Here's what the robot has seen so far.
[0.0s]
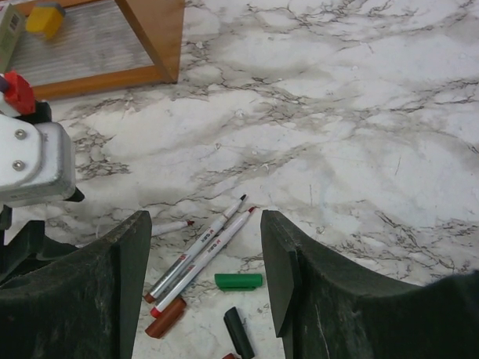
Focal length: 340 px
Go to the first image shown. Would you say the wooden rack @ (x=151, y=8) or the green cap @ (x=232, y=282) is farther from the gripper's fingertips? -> The wooden rack
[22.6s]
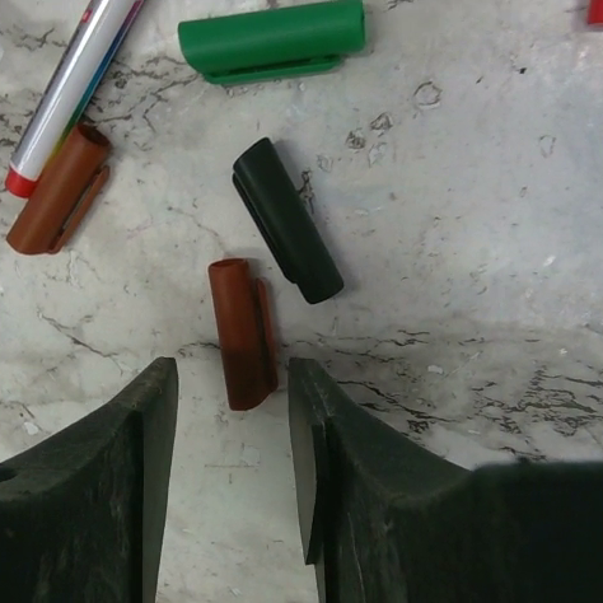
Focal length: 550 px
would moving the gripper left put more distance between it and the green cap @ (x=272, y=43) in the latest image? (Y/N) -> Y
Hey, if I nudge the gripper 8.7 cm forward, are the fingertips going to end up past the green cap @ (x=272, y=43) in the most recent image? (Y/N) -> Y
